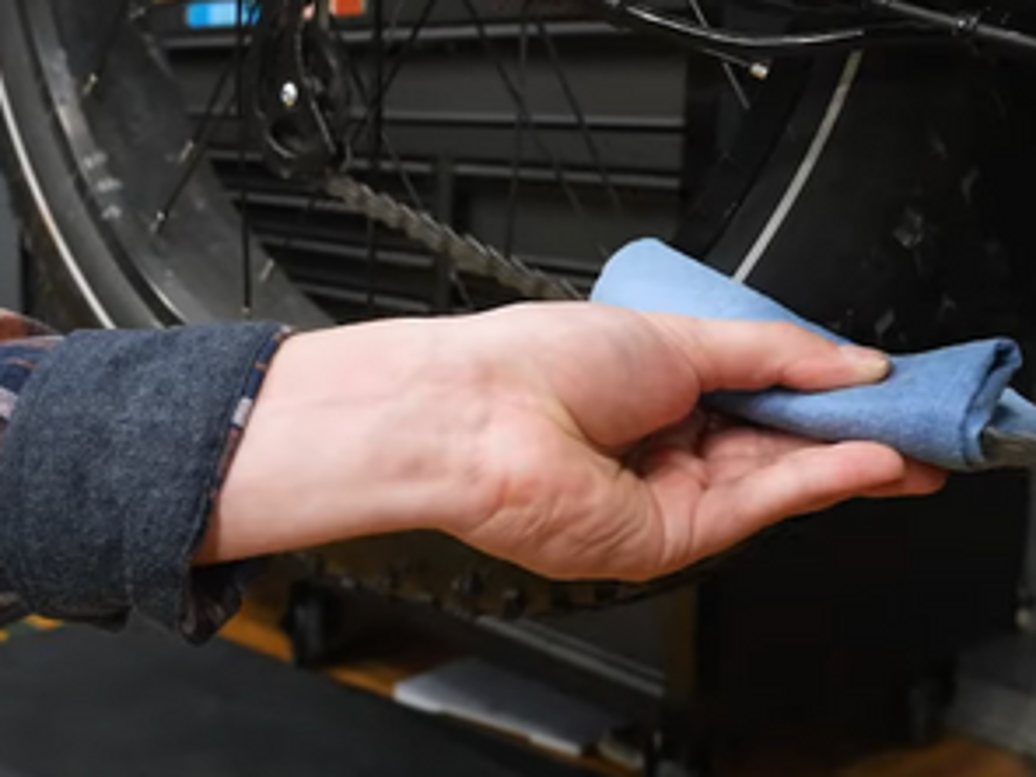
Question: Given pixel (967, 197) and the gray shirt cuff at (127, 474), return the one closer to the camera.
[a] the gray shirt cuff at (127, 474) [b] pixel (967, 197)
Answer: a

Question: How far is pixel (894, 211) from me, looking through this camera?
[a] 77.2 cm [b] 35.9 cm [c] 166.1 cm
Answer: a

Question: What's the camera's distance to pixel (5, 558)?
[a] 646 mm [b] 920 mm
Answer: a

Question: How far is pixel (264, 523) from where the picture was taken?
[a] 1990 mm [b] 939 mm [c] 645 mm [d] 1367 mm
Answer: c

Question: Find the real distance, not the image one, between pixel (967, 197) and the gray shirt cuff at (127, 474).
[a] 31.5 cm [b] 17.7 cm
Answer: a

